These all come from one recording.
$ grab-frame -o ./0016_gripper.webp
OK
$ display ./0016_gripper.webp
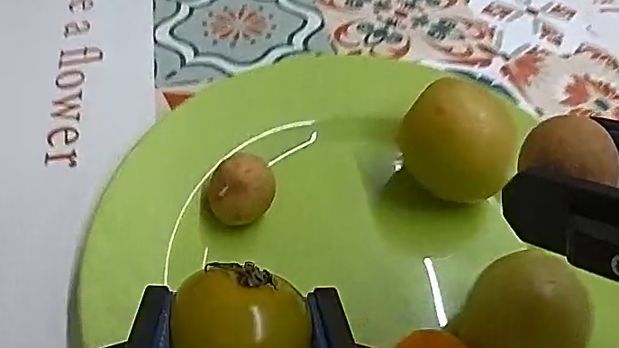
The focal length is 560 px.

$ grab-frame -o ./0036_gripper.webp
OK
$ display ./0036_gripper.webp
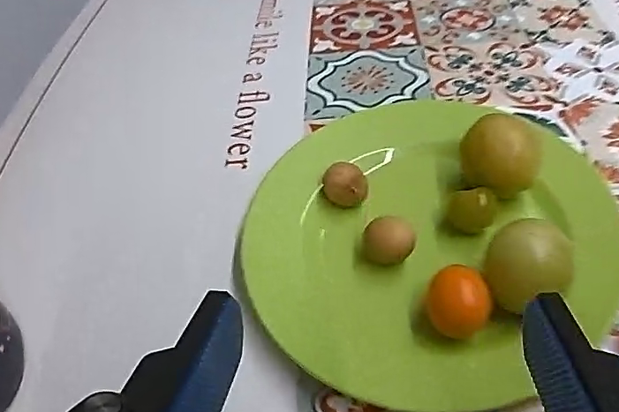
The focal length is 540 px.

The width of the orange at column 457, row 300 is 3.4 centimetres.
